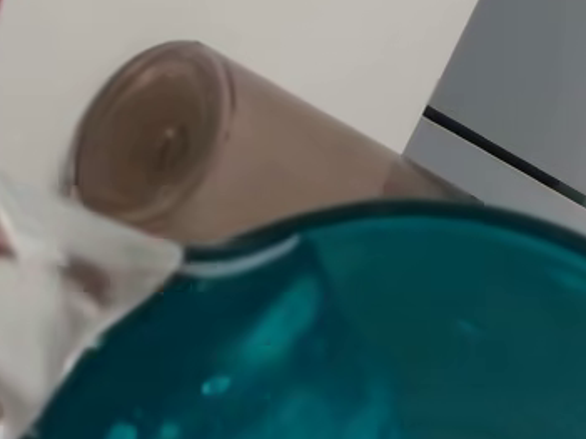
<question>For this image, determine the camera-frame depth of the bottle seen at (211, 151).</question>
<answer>0.302 meters</answer>
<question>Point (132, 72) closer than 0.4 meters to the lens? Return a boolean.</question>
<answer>True</answer>
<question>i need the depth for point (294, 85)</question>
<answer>0.357 meters</answer>
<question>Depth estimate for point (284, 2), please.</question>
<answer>0.326 meters</answer>
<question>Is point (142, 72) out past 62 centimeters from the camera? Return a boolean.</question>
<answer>False</answer>
